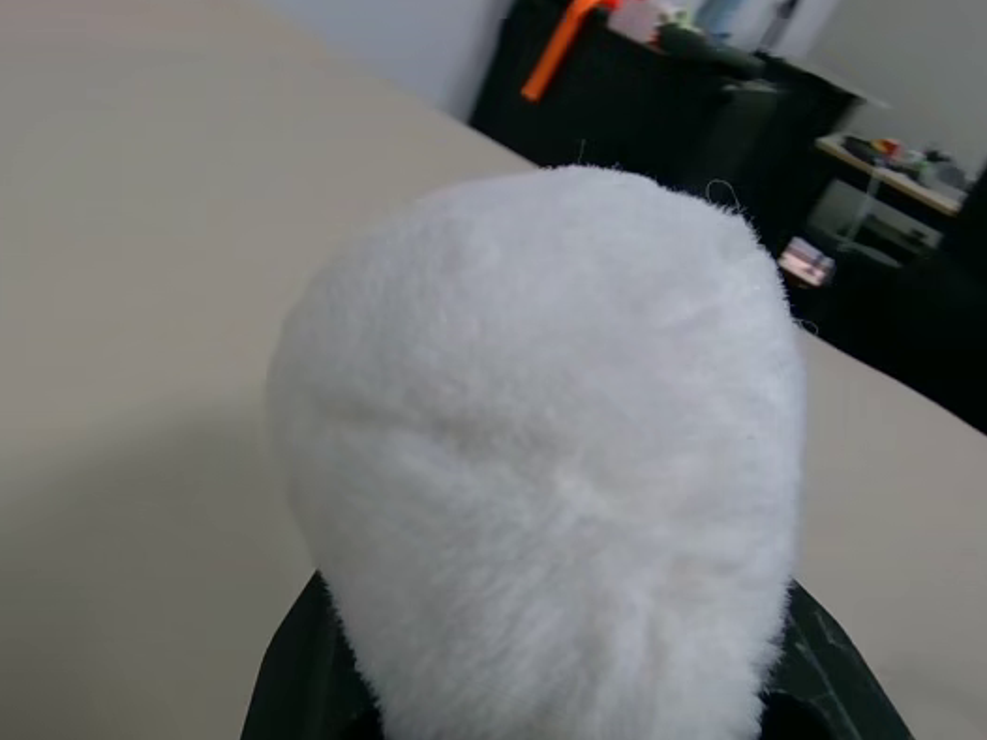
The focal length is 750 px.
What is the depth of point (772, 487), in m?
0.066
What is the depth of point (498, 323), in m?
0.065
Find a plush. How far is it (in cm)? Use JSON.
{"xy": [550, 487], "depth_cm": 6.1}
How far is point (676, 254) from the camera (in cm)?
7.3
